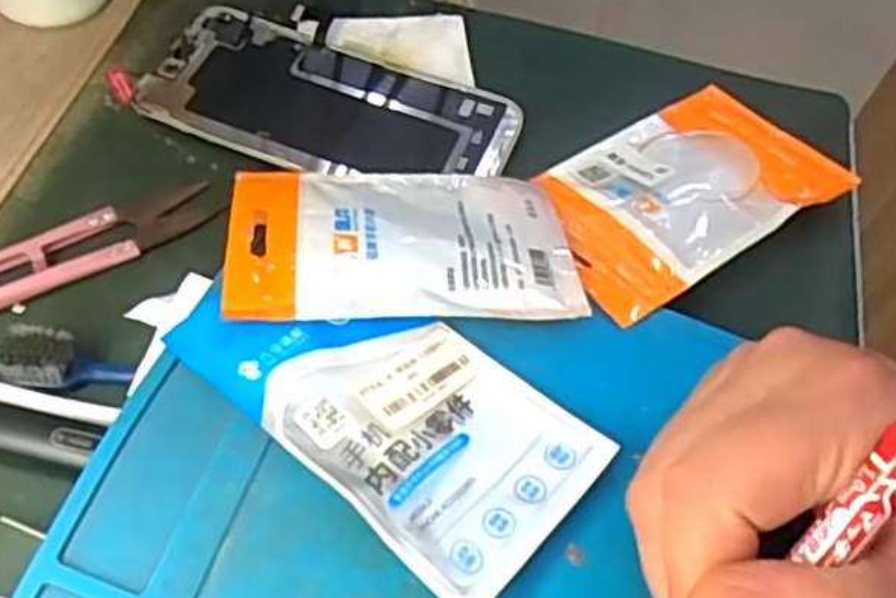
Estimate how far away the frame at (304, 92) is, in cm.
35.1
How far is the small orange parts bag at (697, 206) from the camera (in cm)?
33.2
